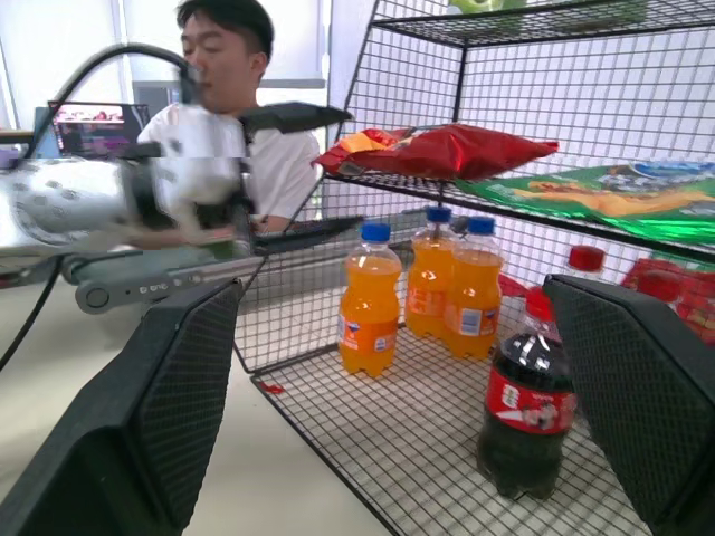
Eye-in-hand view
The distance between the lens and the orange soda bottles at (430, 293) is 52 cm.
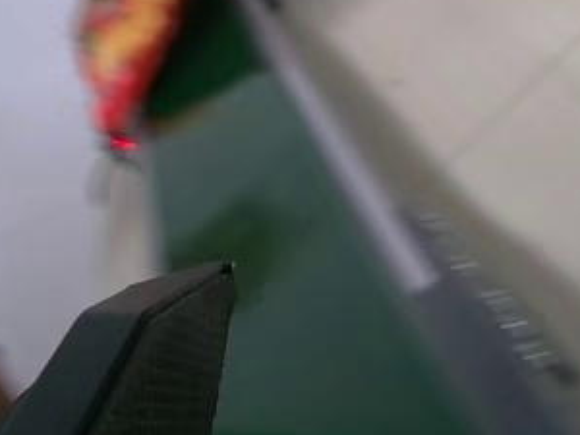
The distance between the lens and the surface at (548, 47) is 33 cm.
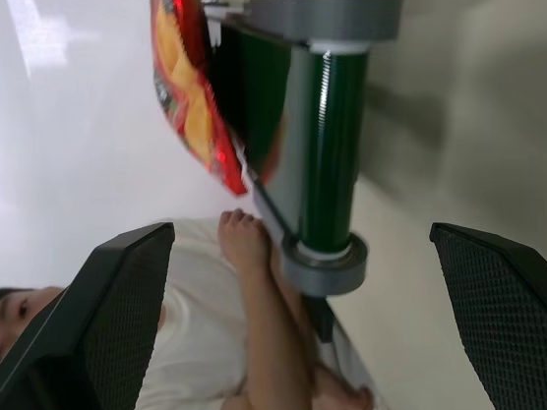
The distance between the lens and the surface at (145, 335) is 8 cm.
